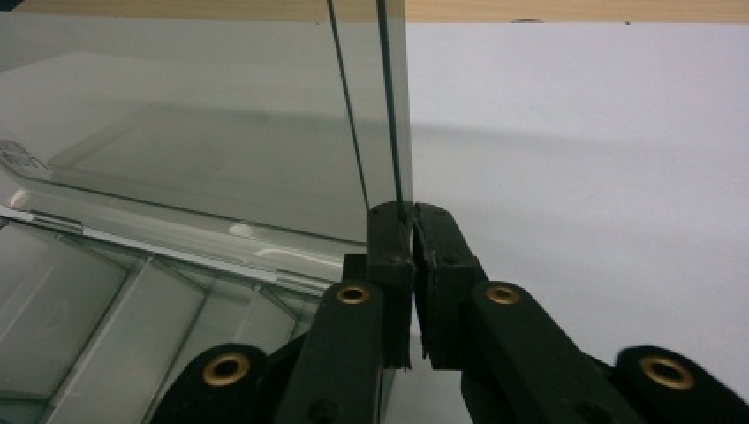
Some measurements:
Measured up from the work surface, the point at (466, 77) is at 0 inches.
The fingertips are 2 inches off the work surface.
